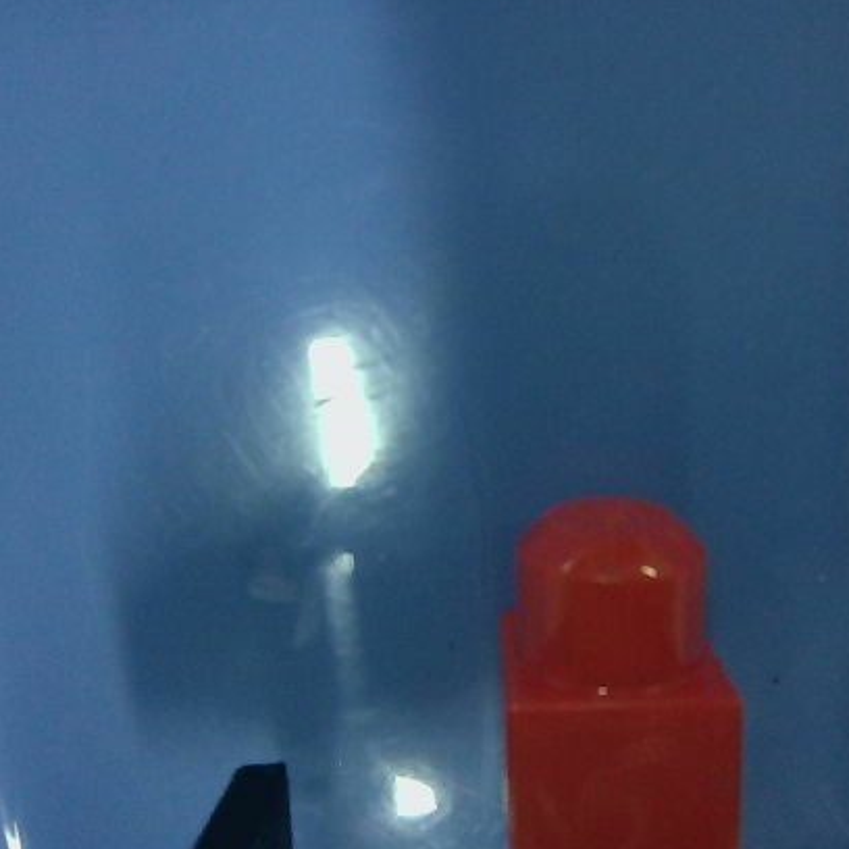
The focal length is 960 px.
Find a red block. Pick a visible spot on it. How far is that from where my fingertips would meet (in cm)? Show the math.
Where the fingertips would meet: at (577, 782), depth ~ 16.0 cm
Red block: at (625, 708), depth ~ 12.7 cm
Forward = object depth - fingertip depth = 12.7 - 16.0 = -3.3 cm
Right of the fingertips ~ 0.4 cm
Down from the fingertips ~ -2.2 cm
Total distance = sqrt(forward**2 + right**2 + down**2) = sqrt((-3.3)**2 + 0.4**2 + (-2.2)**2) = 4.0 cm
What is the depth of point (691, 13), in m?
0.136
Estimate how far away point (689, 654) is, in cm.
13.4
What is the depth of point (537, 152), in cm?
13.9
